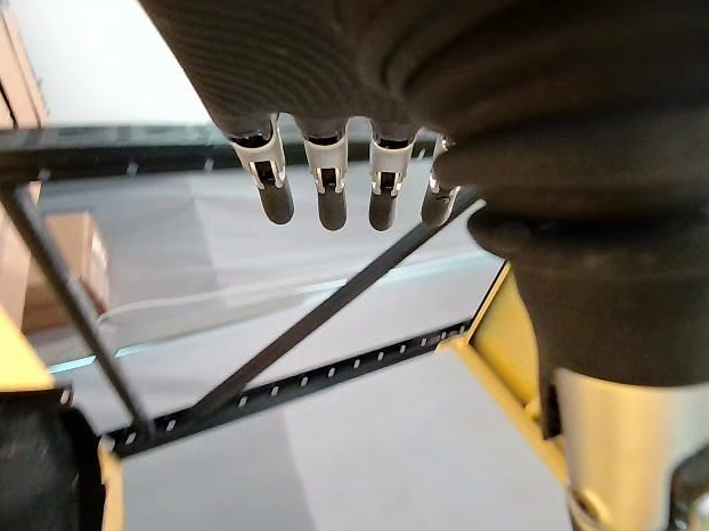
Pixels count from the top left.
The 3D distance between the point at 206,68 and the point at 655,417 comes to 11.7 centimeters.
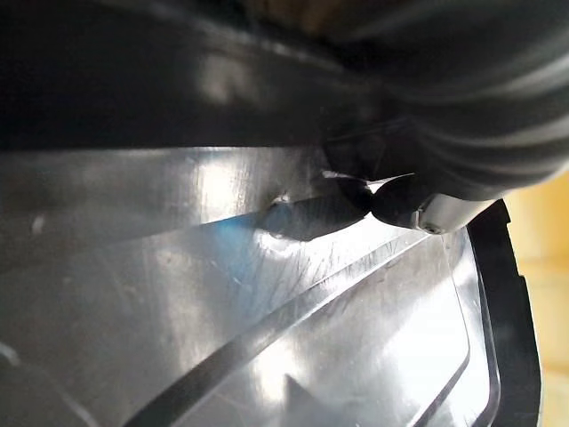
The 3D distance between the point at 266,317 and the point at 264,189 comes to 3.5 centimeters.
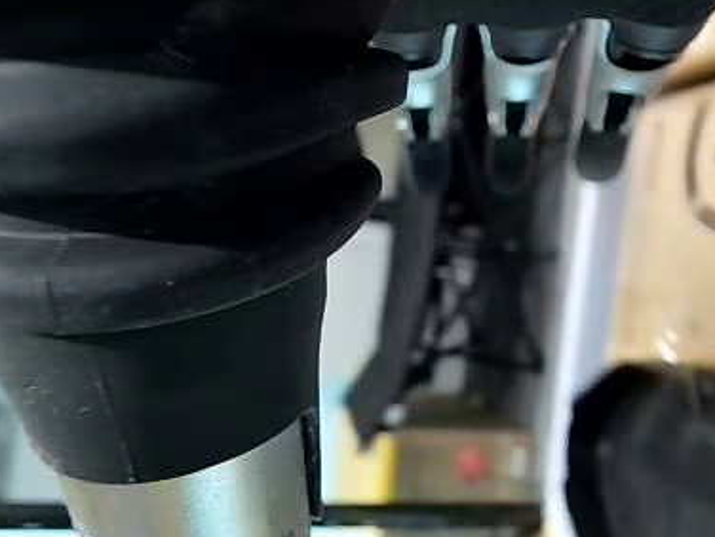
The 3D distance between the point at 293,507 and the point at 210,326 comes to 3.6 centimeters.
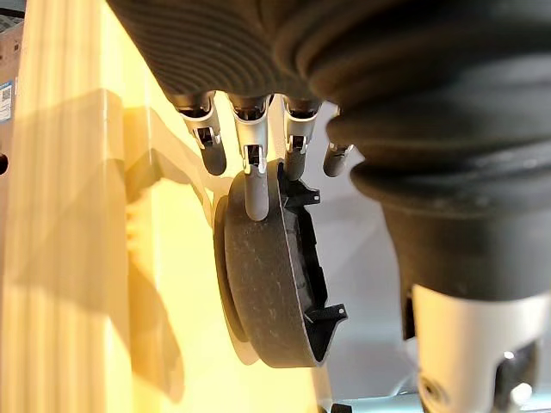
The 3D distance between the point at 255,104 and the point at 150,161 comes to 5.9 centimeters.
